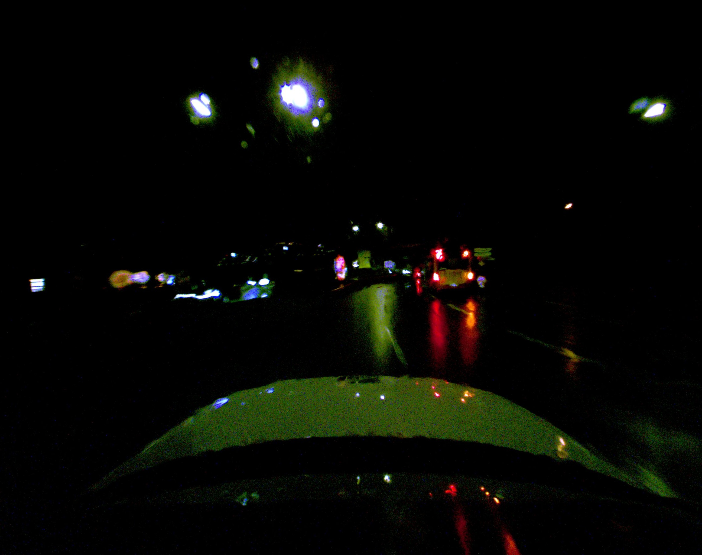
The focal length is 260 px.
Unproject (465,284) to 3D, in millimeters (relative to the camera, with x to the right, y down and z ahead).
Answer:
(7447, 602, 17869)

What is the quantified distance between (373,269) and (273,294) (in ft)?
91.6

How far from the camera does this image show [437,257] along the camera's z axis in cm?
1818

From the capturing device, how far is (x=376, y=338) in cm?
626

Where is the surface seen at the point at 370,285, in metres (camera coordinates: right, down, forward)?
(2.61, 1.67, 46.07)

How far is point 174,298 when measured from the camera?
1946cm

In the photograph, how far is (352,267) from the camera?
4650 cm

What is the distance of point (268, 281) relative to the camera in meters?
28.7

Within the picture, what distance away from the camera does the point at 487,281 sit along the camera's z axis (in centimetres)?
2144

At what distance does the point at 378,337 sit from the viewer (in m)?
6.35

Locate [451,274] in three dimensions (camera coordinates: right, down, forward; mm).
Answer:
(6542, -130, 18034)

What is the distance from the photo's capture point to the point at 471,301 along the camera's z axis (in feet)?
58.2

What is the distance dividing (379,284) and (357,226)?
10582 millimetres

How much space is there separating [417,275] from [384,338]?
51.2 meters

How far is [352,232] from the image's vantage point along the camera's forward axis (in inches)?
1804
